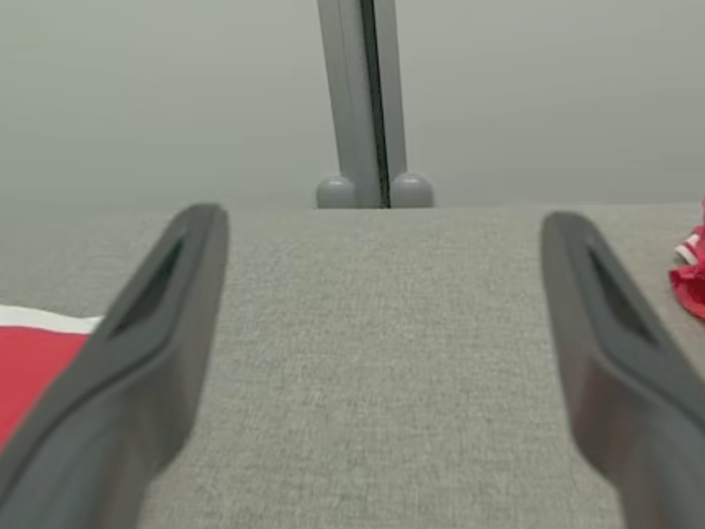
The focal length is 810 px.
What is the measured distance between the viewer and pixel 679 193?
27.19 inches

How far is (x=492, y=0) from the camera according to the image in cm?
62.9

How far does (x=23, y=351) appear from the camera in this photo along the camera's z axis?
280 millimetres

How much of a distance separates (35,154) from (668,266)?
2.064ft

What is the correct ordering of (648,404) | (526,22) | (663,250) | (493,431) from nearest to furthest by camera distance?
(648,404)
(493,431)
(663,250)
(526,22)

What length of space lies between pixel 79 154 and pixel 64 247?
0.363 meters

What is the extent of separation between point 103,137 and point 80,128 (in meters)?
0.023

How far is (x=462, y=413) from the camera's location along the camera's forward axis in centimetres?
28.9

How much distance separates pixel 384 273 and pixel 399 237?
0.040 metres

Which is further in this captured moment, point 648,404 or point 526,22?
point 526,22

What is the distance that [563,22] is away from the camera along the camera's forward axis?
62.6 centimetres

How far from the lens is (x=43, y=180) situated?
0.799 meters

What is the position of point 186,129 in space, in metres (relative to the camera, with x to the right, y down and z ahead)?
(-0.153, -0.127, 0.740)

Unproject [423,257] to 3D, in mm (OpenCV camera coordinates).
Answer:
(36, -5, 394)

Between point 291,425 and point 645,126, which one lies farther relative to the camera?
point 645,126

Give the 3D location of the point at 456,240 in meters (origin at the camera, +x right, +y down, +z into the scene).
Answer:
(0.054, -0.013, 0.405)

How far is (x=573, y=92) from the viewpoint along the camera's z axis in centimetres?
65.8

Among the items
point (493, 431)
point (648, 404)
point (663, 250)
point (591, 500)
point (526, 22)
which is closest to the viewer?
point (648, 404)

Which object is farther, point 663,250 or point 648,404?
point 663,250

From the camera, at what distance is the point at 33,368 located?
0.888 feet

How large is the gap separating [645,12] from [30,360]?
1.748 feet

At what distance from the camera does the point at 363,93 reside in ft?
2.291

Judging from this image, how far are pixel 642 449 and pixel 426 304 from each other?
0.277 metres
